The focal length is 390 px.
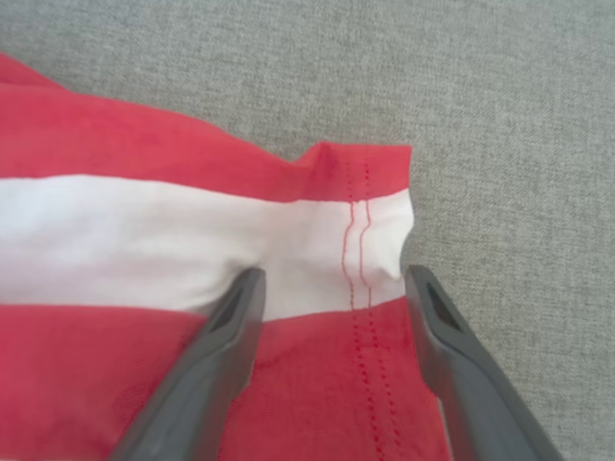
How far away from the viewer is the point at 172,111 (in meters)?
0.124

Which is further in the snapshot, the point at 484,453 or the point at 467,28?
the point at 467,28

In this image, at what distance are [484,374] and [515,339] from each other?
0.177 ft

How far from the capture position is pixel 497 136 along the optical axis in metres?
0.127

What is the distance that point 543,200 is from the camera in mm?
123

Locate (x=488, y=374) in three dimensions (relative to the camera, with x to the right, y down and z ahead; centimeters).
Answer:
(3.6, 2.8, 7.1)

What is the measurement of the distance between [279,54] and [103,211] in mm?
73

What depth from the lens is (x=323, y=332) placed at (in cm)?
11.5

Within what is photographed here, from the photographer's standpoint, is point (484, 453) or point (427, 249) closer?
point (484, 453)

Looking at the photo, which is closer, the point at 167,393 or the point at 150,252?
the point at 167,393

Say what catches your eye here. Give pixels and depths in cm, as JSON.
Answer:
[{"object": "stitched hem", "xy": [356, 222], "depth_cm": 11.8}]

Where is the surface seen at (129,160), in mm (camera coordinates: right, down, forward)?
(-47, -19, 112)

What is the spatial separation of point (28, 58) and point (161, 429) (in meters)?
0.127

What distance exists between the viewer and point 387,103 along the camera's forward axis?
5.09 inches

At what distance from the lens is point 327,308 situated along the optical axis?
4.56 inches

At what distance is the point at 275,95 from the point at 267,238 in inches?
1.85

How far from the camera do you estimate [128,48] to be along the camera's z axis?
13.4 cm

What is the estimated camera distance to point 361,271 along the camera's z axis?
115mm
